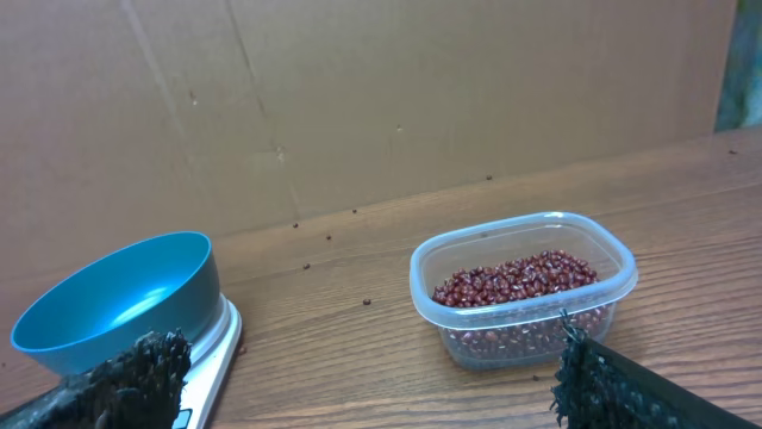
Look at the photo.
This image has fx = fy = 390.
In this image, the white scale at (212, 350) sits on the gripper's left.
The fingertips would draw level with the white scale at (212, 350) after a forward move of 20 centimetres.
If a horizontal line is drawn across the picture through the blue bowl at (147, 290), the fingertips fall below it.
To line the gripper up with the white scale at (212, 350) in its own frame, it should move 15 centimetres left and 19 centimetres down.
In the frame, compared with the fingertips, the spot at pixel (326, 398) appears lower.
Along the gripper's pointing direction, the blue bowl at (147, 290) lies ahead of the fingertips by 28 centimetres.
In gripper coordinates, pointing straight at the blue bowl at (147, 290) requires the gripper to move down.
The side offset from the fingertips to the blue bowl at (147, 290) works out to 26 centimetres left.
